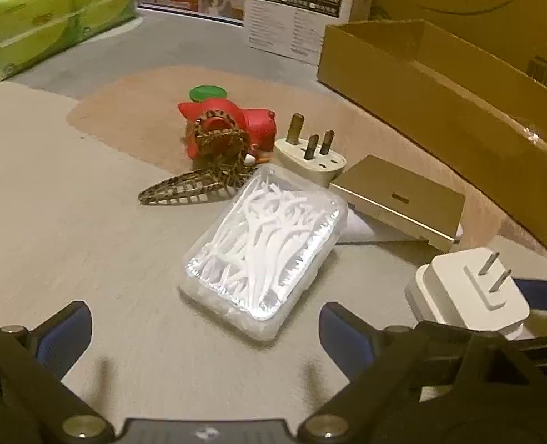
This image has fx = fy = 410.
How far into the scene is the spot at pixel (413, 369), counting from the camera (millimetres)? No need to be exact.
83 millimeters.
I want to know how far the spot at pixel (255, 151) is from the camera. In millimetres, please. No need to be exact.
297 millimeters.
Depth of the spot at pixel (113, 230) from the viewer (millimetres)? No need to be exact.
238 millimeters.
